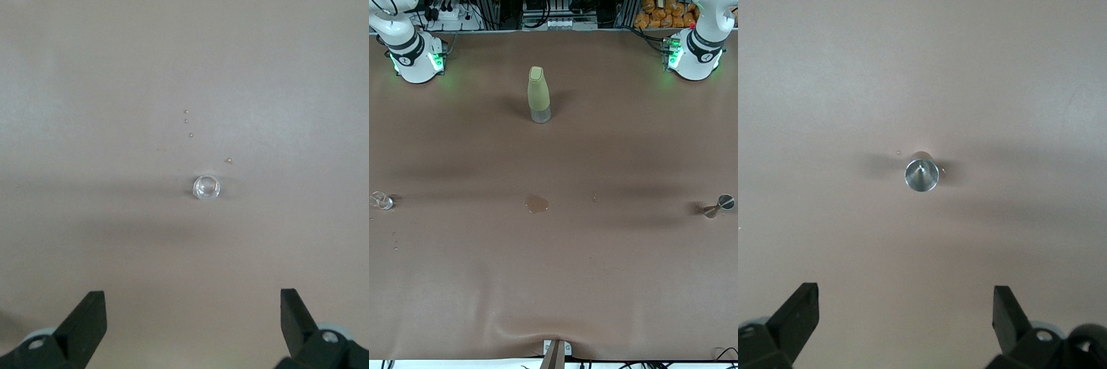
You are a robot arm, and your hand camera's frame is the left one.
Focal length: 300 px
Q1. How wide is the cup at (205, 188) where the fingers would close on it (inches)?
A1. Probably around 2.3in.

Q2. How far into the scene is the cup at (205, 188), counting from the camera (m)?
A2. It's 0.636m away.

